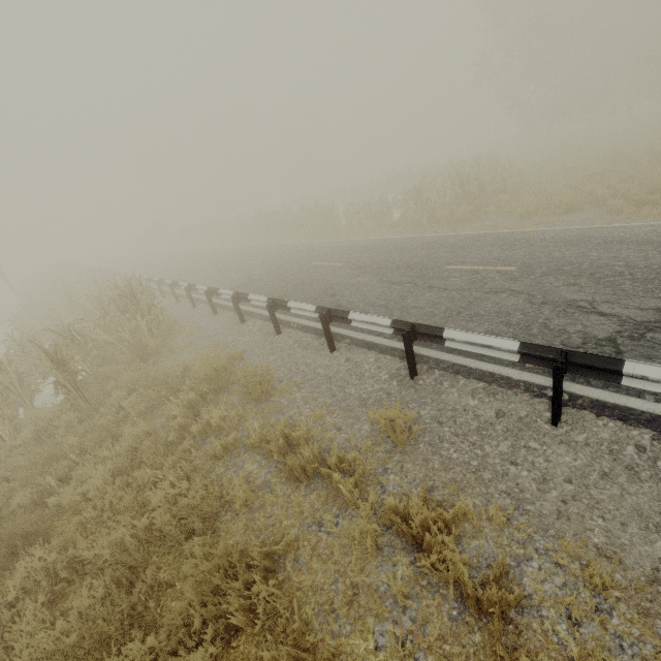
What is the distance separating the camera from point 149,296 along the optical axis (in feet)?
33.9

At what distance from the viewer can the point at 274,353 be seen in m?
7.58

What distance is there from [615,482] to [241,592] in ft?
12.2

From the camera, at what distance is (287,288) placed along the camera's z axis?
11.1 metres

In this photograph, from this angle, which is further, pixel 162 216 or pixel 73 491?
pixel 162 216

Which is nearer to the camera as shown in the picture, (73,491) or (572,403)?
(572,403)

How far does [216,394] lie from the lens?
6.60 meters

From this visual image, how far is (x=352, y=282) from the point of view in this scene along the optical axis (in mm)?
9797

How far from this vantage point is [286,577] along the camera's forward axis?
330 centimetres

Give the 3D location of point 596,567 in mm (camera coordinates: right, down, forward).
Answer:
(2147, 1913, 2668)

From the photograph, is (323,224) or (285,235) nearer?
(323,224)

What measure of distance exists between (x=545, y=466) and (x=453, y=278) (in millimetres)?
5320

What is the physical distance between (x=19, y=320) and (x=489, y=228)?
2363 cm

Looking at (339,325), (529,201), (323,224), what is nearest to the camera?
(339,325)

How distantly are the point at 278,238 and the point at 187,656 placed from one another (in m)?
22.9

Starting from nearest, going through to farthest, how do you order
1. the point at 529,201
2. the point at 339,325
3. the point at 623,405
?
the point at 623,405 < the point at 339,325 < the point at 529,201

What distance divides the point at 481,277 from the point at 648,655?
21.6 ft

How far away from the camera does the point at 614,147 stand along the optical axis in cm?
1936

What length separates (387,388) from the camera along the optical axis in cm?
538

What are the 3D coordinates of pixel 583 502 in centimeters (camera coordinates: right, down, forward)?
(238, 162, 312)
